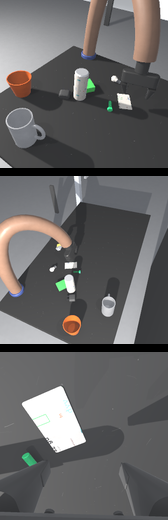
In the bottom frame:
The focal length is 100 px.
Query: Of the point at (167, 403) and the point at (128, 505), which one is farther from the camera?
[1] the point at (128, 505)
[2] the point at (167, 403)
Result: 1
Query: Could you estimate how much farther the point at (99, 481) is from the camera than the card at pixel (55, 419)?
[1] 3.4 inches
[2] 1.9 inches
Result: 1
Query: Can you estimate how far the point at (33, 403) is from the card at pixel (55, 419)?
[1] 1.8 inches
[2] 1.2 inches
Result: 2
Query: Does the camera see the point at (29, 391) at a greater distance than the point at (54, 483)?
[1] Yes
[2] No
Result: 2
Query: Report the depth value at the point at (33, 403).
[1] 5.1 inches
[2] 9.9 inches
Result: 1
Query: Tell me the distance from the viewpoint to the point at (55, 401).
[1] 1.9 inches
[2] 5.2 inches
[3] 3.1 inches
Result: 2
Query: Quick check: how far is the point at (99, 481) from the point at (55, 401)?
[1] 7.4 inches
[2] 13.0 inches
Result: 1
